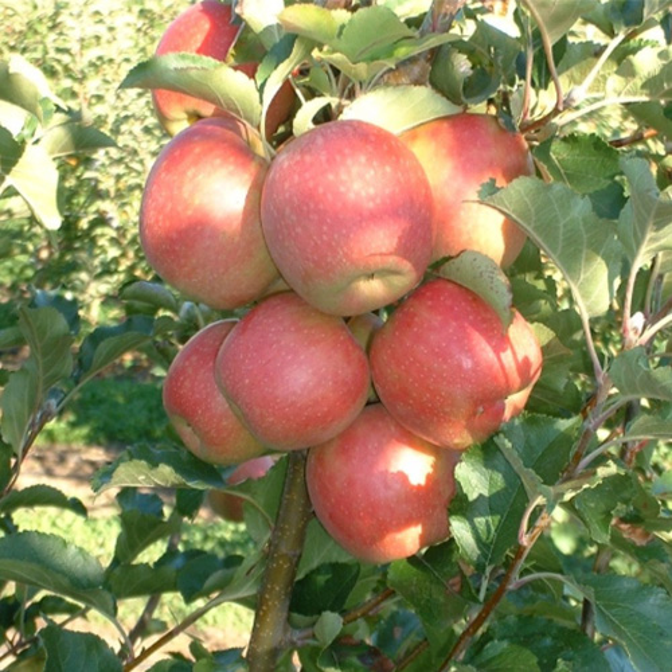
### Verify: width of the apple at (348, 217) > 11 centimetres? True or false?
False

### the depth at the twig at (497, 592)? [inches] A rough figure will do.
The twig at (497, 592) sits about 26 inches away.

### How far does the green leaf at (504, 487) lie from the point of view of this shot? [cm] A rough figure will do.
The camera is 66 centimetres from the green leaf at (504, 487).

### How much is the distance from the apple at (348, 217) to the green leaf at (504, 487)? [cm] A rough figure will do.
~14 centimetres

